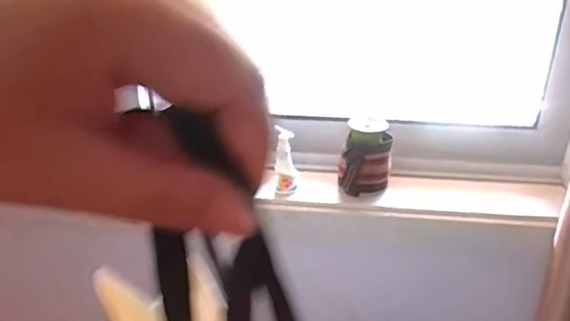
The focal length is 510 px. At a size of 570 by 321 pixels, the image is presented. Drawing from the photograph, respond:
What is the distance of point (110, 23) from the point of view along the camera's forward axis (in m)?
0.165

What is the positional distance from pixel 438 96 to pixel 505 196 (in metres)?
1.807

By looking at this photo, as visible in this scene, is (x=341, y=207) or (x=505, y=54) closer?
(x=341, y=207)

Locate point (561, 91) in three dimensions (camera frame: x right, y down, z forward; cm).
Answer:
(42.0, -10.5, 76.9)

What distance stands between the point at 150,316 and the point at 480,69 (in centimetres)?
235.0

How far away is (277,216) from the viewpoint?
2.335 ft

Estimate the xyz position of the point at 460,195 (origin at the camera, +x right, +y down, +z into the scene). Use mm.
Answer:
(273, 55, 789)

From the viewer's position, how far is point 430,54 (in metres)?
2.379

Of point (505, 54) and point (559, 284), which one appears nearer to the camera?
point (559, 284)

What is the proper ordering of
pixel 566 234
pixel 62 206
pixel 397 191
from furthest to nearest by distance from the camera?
1. pixel 397 191
2. pixel 566 234
3. pixel 62 206

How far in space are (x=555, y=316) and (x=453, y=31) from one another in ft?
5.975

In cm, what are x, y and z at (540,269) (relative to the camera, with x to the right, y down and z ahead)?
(36.1, 15.4, 71.2)

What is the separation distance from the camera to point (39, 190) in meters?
0.141

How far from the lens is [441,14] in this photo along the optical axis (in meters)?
2.262

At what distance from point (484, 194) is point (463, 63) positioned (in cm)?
176.2

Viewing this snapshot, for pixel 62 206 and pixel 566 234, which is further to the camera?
pixel 566 234

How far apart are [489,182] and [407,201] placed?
13.5cm

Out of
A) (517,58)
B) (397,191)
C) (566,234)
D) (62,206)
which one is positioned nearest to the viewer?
(62,206)

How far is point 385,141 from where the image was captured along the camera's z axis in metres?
0.725

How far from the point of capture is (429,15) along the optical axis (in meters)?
2.263

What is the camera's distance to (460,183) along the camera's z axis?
798 mm

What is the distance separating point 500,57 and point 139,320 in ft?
7.770

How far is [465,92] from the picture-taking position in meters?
2.458
